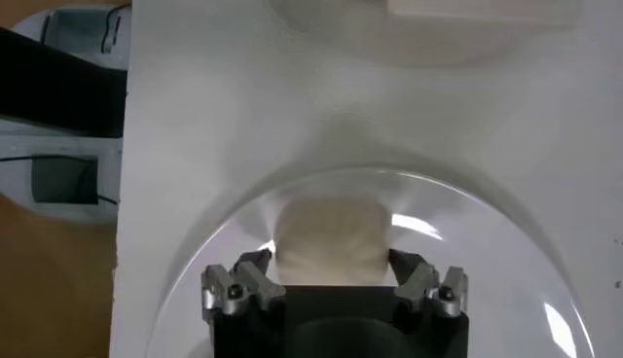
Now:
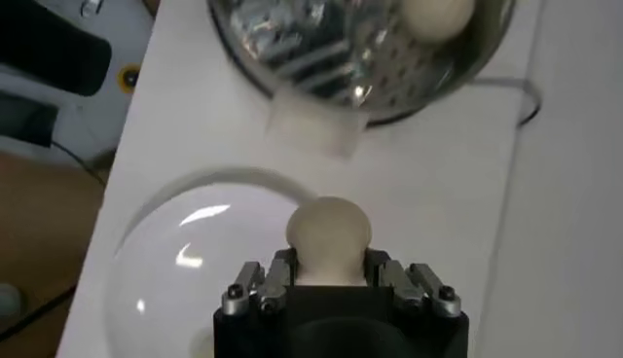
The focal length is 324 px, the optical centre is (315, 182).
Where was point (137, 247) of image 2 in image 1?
[181, 328]
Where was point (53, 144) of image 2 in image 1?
[100, 198]
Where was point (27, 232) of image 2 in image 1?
[104, 298]
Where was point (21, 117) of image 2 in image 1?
[66, 177]
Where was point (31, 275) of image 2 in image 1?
hidden
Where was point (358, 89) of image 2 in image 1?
out of view
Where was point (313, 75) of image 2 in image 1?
out of view
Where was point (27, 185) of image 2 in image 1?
[94, 248]
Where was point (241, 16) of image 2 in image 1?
out of view
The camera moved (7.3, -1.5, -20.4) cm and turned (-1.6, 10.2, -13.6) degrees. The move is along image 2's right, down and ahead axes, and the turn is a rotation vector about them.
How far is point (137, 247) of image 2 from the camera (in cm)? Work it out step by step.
Match in image 1: (181, 328)
Lens distortion: small
Corrected for the turn = (181, 328) rotated by (1.6, -10.2, 13.6) degrees = (76, 286)
Disparity in x = 76 - 137 = -61 px
Pixels from centre = 76 - 315 = -239 px
Depth = (focal length * move right - pixels from centre * move ahead) / disparity = (324 * 7.3 - (-239) * (-20.4)) / (-61) = (2365.2 - 4875.6) / (-61) = -2510.4 / (-61) = 41.2 cm
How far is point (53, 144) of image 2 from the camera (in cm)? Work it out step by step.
Match in image 1: (100, 198)
Lens distortion: small
Corrected for the turn = (100, 198) rotated by (1.6, -10.2, 13.6) degrees = (9, 124)
Disparity in x = 9 - 53 = -44 px
Pixels from centre = 9 - 315 = -306 px
Depth = (focal length * move right - pixels from centre * move ahead) / disparity = (324 * 7.3 - (-306) * (-20.4)) / (-44) = (2365.2 - 6242.4) / (-44) = -3877.2 / (-44) = 88.1 cm
